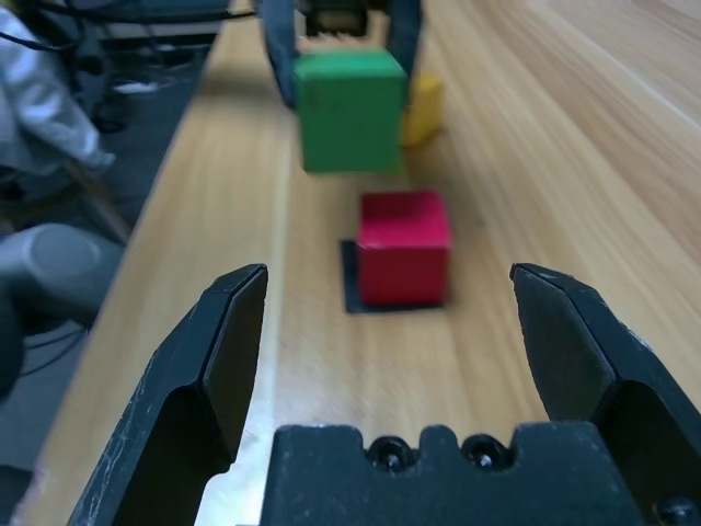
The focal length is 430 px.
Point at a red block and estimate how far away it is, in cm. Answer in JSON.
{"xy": [405, 241], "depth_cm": 18.8}
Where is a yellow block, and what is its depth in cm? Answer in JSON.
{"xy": [422, 114], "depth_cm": 29.9}
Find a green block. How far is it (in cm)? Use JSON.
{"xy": [348, 90], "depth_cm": 15.9}
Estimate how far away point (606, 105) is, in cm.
34.6
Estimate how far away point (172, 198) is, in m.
0.273
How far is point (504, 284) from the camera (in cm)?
21.6
